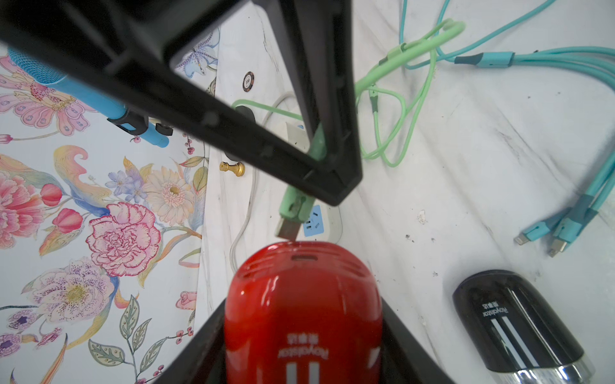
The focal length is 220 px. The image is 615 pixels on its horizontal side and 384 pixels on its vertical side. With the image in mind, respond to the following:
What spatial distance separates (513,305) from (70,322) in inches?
27.28

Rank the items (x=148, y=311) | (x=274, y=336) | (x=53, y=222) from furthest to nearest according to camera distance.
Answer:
(x=148, y=311) > (x=53, y=222) > (x=274, y=336)

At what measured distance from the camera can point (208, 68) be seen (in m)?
0.612

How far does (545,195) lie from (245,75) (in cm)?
50.6

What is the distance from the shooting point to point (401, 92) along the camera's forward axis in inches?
9.60

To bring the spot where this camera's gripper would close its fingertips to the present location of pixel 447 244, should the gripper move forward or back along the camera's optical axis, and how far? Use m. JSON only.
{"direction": "forward", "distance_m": 0.108}

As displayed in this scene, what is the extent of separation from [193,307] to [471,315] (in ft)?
2.091

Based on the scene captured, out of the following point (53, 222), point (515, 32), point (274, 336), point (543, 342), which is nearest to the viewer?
point (274, 336)

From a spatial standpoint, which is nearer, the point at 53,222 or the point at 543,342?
the point at 543,342

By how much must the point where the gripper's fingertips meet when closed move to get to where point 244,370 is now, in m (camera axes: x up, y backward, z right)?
(-0.001, 0.031, -0.018)

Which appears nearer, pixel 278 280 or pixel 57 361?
pixel 278 280

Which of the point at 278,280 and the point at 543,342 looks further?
the point at 543,342

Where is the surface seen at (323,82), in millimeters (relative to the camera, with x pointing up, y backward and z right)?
(27, -60, 5)

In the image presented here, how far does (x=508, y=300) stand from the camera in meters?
0.153

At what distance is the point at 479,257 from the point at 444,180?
0.227ft

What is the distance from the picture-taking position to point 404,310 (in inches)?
8.83

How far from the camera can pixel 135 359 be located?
501 millimetres

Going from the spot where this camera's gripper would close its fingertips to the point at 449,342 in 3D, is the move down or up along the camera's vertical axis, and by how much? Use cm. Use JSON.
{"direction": "down", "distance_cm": 8.3}

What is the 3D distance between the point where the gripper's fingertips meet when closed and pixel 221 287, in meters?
0.452

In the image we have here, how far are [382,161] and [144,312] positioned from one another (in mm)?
619

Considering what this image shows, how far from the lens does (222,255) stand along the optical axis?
1.593 feet

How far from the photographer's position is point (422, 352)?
2.52 inches

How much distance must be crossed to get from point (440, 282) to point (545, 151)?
0.428 ft

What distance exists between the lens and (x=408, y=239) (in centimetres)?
22.7

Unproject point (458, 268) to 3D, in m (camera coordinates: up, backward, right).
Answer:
(-0.069, -0.197, 0.140)

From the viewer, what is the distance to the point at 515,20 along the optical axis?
181 millimetres

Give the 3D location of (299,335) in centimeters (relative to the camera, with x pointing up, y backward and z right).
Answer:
(-4.0, -6.2, -0.2)
